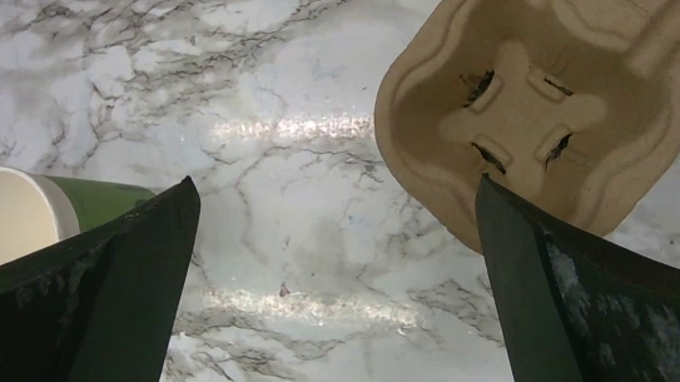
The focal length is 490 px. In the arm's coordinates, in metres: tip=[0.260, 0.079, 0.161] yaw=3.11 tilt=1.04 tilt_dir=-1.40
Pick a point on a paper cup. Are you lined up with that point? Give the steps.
Paper cup: at (10, 213)
Where the gripper would land if lowered straight down: (426, 194)
Error right in the image ≈ -0.215 m
Error up in the image ≈ -0.009 m
Image right, in the arm's axes = (cos(yaw), sin(yaw)) = (cos(3.11), sin(3.11)) = (-1.000, 0.032)
Image up, in the arm's axes = (-sin(yaw), cos(yaw)) = (-0.032, -1.000)
Move = error right * image right + error up * image up = -0.215 * (-1.000, 0.032) + (-0.009) * (-0.032, -1.000) = (0.215, 0.002) m
Goal = tip + move = (0.260, 0.079) + (0.215, 0.002) = (0.475, 0.081) m
Length of the move = sqrt(0.215^2 + 0.002^2) = 0.215 m
Lined up (within 0.02 m)? 0.215 >= 0.02, so no
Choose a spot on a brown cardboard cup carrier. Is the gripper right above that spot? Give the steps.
Brown cardboard cup carrier: at (542, 82)
Where the gripper would land if lowered straight down: (426, 194)
Error right in the image ≈ 0.065 m
Error up in the image ≈ 0.050 m
Image right, in the arm's axes = (cos(yaw), sin(yaw)) = (cos(3.11), sin(3.11)) = (-1.000, 0.032)
Image up, in the arm's axes = (-sin(yaw), cos(yaw)) = (-0.032, -1.000)
Move = error right * image right + error up * image up = 0.065 * (-1.000, 0.032) + 0.050 * (-0.032, -1.000) = (-0.067, -0.048) m
Goal = tip + move = (0.260, 0.079) + (-0.067, -0.048) = (0.193, 0.031) m
Length of the move = sqrt((-0.067)^2 + (-0.048)^2) = 0.082 m
Lined up (within 0.02 m)? 0.082 >= 0.02, so no
